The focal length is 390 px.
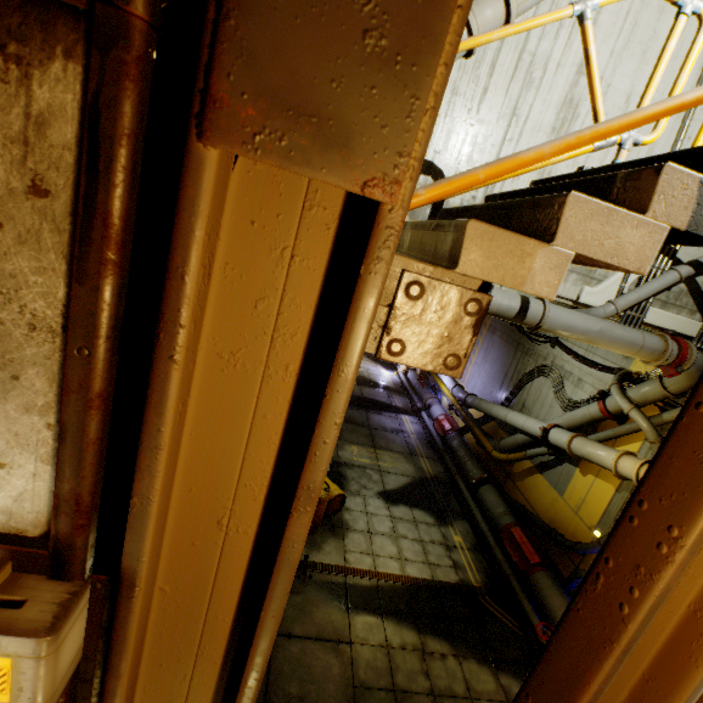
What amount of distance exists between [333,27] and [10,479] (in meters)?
1.41

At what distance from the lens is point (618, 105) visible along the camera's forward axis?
6.17m

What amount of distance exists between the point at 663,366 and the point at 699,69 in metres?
4.91

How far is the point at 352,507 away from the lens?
11.2 meters

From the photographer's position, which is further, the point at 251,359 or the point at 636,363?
the point at 636,363

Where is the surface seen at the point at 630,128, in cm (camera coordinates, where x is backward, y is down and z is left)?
(-175, -102, -127)

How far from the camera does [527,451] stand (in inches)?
469

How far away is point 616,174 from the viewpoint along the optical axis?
1999 millimetres

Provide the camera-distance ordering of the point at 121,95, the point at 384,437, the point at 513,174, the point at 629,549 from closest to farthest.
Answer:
1. the point at 121,95
2. the point at 629,549
3. the point at 513,174
4. the point at 384,437

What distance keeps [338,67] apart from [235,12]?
21 centimetres

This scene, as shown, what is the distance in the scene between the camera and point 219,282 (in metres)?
1.08

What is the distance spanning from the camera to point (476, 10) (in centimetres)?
460

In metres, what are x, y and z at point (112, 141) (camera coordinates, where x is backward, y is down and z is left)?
(-0.83, -0.44, 0.50)

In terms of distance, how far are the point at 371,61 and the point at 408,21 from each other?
0.10 m

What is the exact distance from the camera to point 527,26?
120 inches

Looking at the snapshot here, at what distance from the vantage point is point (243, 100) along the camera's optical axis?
2.60 ft

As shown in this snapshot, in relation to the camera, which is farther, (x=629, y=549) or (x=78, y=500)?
(x=629, y=549)

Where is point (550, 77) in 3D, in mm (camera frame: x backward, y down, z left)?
(-5983, -4259, -3092)

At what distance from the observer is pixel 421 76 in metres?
0.80

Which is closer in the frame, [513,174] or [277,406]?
[277,406]

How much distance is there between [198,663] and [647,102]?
4891 mm

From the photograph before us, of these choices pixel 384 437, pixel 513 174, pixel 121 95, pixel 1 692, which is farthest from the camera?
pixel 384 437

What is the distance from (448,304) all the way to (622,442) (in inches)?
406
